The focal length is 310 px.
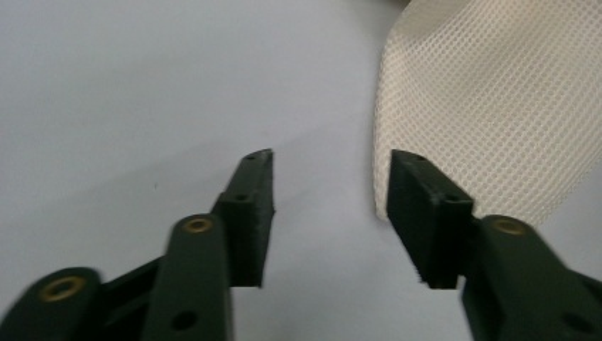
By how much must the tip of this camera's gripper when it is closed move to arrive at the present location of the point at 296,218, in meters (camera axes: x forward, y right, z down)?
(0.038, -0.012, 0.021)

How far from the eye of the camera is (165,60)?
0.165m

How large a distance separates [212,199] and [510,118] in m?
0.169

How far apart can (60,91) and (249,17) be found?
0.358 ft

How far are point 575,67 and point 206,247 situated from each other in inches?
8.59

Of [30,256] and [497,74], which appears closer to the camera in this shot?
[30,256]

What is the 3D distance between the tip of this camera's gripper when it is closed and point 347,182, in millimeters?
54

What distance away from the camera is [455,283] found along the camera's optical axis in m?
0.081

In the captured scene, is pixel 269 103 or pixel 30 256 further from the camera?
pixel 269 103

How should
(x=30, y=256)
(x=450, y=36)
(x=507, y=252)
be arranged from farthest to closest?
(x=450, y=36), (x=30, y=256), (x=507, y=252)

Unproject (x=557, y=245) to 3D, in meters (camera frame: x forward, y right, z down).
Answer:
(0.181, 0.152, 0.044)

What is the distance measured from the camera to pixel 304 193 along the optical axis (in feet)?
0.510

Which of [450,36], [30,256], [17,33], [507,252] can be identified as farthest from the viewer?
[450,36]

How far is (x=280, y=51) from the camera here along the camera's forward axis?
18.5 centimetres

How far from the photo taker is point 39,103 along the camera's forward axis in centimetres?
14.3

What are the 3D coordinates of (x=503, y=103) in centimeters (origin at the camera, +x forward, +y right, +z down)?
(17.8, 11.8, -3.9)

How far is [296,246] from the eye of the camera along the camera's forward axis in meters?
0.145

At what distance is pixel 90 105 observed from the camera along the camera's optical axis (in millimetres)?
147

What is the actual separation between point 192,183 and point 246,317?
0.211 feet

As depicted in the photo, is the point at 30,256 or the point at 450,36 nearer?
the point at 30,256

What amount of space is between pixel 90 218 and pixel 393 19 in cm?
22.0

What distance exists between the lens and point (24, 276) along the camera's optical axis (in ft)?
0.388

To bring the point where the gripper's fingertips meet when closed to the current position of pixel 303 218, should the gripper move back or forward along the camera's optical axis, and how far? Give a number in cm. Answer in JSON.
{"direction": "forward", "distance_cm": 3.9}

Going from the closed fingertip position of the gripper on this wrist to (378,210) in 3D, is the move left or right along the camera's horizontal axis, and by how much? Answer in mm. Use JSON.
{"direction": "right", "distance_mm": 29}

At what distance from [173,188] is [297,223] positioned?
2.36 inches

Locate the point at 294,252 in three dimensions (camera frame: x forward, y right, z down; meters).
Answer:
(0.144, -0.003, 0.038)

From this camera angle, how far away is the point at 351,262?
0.486 ft
